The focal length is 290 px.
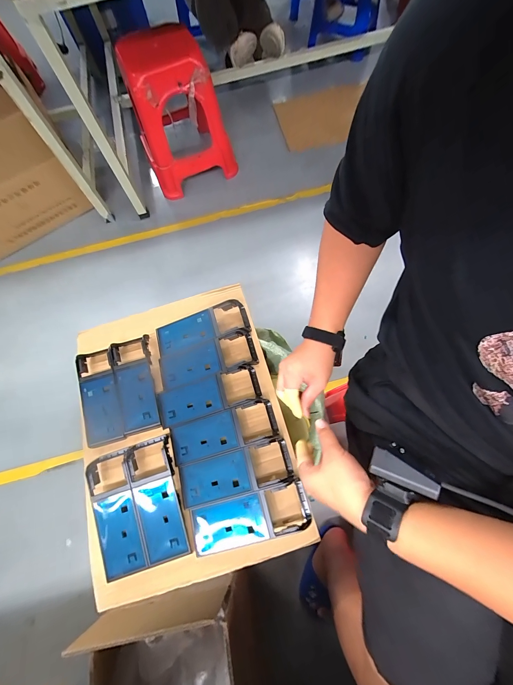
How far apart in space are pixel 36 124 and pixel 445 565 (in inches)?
57.74

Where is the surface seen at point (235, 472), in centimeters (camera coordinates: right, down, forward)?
(-3.9, 23.4, 51.9)

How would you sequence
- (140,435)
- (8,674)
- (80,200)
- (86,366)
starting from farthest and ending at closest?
1. (80,200)
2. (8,674)
3. (86,366)
4. (140,435)

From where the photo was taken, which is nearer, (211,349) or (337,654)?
(211,349)

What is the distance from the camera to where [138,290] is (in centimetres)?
116.1

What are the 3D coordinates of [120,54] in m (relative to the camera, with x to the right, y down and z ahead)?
(-0.508, -1.079, 1.075)

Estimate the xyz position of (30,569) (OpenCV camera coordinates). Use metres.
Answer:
(-0.676, 0.680, 0.859)

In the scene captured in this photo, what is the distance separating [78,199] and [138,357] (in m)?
1.07

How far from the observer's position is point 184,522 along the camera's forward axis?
0.51 meters

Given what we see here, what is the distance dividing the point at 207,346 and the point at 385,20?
267.2 cm

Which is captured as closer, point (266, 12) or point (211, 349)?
point (211, 349)

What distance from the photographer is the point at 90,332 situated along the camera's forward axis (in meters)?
0.66

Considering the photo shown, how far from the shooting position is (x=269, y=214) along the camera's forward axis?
1.26 m

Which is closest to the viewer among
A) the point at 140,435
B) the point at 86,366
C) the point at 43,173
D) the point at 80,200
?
the point at 140,435

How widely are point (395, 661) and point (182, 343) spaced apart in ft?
1.88

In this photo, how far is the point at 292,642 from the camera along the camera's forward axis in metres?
0.90

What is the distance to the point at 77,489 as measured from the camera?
95.3cm

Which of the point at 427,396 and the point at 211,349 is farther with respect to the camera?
the point at 211,349

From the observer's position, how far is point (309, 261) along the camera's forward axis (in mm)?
1186

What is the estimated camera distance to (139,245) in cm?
120.9

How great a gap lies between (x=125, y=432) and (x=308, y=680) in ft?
2.97

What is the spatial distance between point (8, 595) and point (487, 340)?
131.1 cm

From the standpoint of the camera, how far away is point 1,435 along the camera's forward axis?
1.19m
